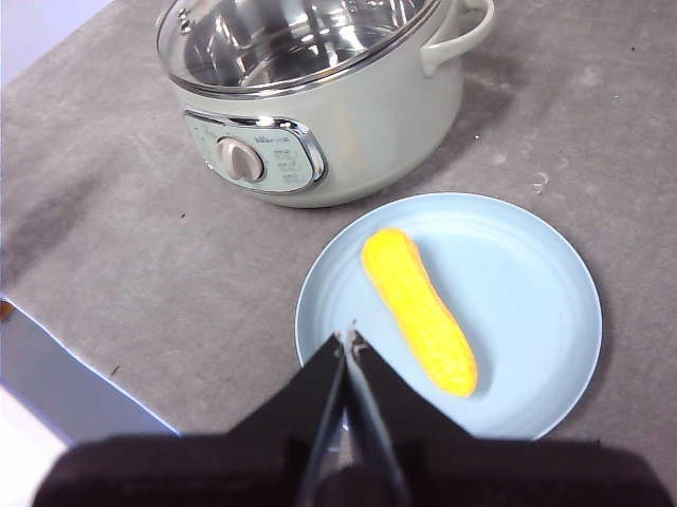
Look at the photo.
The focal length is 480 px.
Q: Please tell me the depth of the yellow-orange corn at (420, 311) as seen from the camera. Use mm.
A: 322 millimeters
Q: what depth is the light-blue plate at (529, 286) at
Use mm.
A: 338 millimeters
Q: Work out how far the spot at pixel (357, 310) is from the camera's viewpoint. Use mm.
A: 359 millimeters
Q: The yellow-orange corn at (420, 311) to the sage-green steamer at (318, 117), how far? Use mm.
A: 148 millimeters
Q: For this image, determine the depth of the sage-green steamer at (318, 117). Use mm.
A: 324 millimeters
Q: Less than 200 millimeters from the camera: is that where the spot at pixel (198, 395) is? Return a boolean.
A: false
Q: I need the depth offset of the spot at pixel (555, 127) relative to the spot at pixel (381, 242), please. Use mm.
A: 68 millimeters
